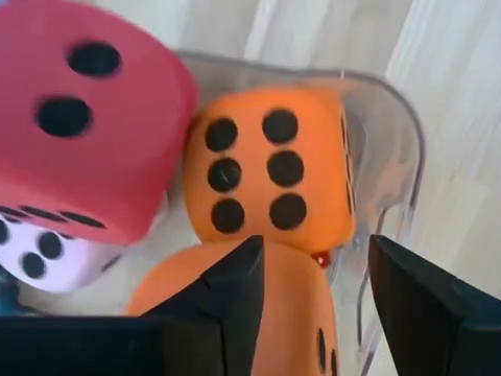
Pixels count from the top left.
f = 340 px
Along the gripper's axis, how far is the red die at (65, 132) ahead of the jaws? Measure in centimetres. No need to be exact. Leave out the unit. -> 3
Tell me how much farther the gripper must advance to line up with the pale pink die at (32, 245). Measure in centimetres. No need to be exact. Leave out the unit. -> 8
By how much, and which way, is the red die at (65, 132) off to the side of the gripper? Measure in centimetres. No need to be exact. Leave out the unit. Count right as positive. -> -9
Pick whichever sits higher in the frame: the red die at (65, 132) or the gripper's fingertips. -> the red die at (65, 132)
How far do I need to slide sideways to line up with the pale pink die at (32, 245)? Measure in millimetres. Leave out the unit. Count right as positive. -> -162
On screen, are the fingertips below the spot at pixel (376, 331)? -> no
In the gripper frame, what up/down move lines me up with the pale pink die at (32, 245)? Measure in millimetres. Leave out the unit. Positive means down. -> 45
